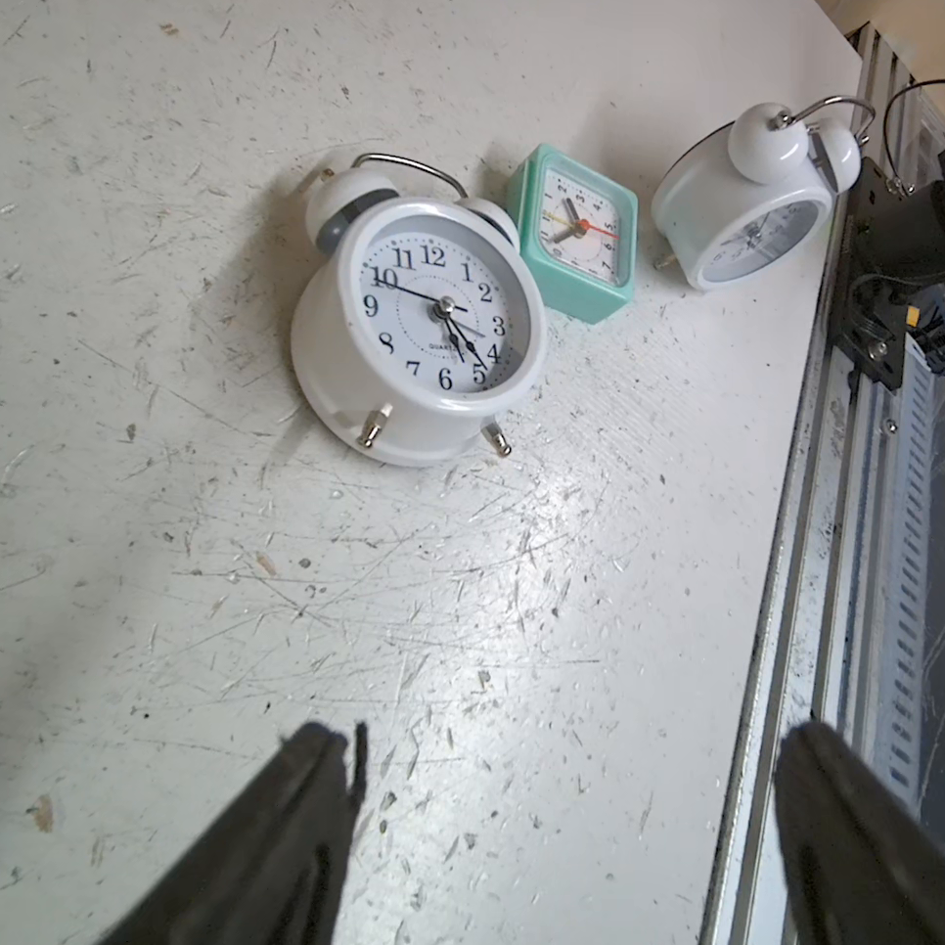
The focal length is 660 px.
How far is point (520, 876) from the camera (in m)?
0.227
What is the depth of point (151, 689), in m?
0.187
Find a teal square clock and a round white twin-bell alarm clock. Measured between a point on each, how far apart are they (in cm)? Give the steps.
Teal square clock: at (573, 212), depth ≈ 30.7 cm
Round white twin-bell alarm clock: at (749, 193), depth ≈ 30.6 cm
Offset across the image ≈ 8.3 cm
Depth offset = 30.7 - 30.6 = 0.1 cm
Straight-line distance = √(offset across the image² + depth offset²) = √(8.3² + 0.1²) = 8.3 cm
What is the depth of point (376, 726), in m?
0.216
